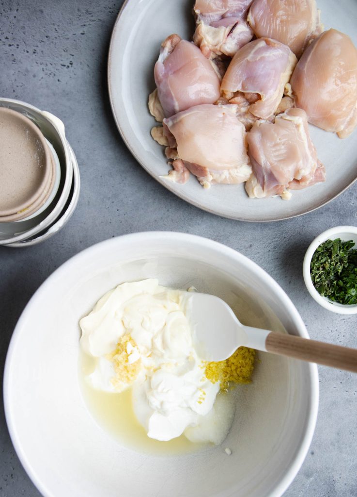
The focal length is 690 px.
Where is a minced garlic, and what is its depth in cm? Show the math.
Position in the image: (125, 361)
Opposite edges: (125, 334), (125, 382)
Span in the image = 382 - 334 = 48 px
Real span ~ 4.2 cm
Distance from the camera = focal length * real span / span in the image = 690 * 4.2 / 48 = 60.4 cm
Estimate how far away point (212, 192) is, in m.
0.68
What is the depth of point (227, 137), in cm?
66.6
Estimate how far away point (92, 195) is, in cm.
69.2
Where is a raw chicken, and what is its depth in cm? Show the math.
Position in the image: (282, 157)
Opposite edges: (271, 195), (294, 107)
Span in the image = sqrt((294 - 271)**2 + (195 - 107)**2) = 91 px
Real span ~ 8.8 cm
Distance from the camera = focal length * real span / span in the image = 690 * 8.8 / 91 = 66.7 cm
